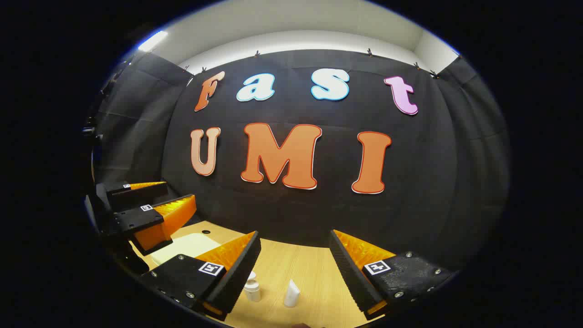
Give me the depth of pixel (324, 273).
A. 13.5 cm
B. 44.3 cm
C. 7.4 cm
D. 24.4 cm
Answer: B. 44.3 cm
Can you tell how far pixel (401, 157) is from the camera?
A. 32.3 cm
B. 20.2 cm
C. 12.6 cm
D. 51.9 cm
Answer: D. 51.9 cm
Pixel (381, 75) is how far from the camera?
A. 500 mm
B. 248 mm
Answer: A. 500 mm
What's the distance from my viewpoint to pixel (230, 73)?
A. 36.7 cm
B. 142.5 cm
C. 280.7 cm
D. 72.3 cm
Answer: D. 72.3 cm
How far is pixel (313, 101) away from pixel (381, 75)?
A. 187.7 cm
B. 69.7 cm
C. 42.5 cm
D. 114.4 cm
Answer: C. 42.5 cm
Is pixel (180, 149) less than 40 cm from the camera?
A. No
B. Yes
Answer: A. No
